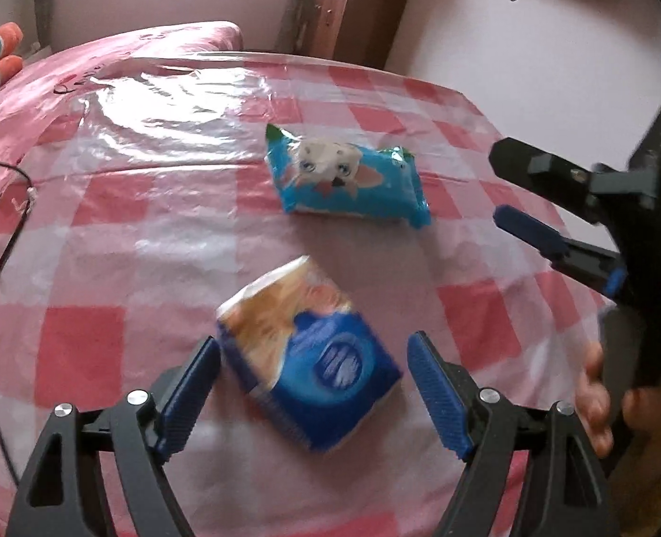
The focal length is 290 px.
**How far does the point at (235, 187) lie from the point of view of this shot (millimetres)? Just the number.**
171

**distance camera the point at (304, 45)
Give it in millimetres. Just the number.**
1703

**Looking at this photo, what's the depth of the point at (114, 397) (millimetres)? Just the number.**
91

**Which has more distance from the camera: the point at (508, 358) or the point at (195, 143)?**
point at (195, 143)

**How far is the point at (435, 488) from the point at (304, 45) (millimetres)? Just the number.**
2413

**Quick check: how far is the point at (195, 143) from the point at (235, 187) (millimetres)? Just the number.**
63

